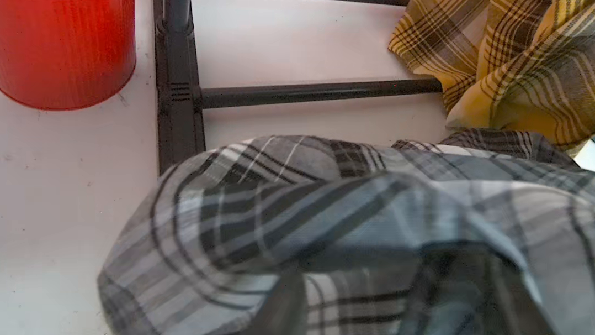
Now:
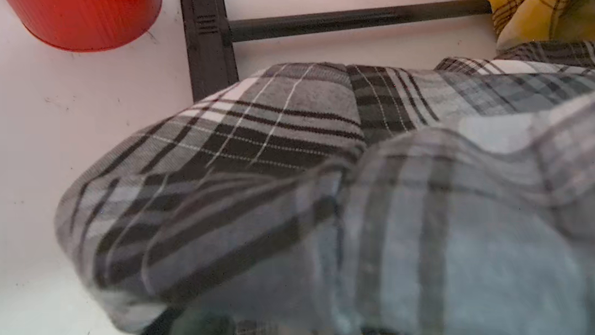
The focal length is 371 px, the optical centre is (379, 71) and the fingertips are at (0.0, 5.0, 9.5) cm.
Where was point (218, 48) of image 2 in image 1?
[189, 114]
